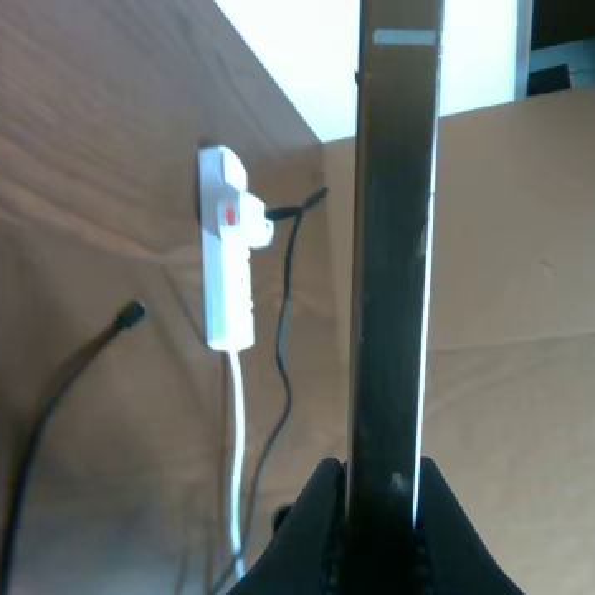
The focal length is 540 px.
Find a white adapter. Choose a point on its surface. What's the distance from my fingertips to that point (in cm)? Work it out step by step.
Where the fingertips would meet: at (370, 488), depth ~ 9.5 cm
White adapter: at (233, 223), depth ~ 51.1 cm
Forward = object depth - fingertip depth = 51.1 - 9.5 = 41.6 cm
Right of the fingertips ~ -13.4 cm
Down from the fingertips ~ -10.4 cm
Straight-line distance = sqrt(forward**2 + right**2 + down**2) = sqrt(41.6**2 + (-13.4)**2 + (-10.4)**2) = 44.9 cm
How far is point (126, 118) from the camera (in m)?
0.437
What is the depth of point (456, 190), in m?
0.914
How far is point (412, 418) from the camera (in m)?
0.073
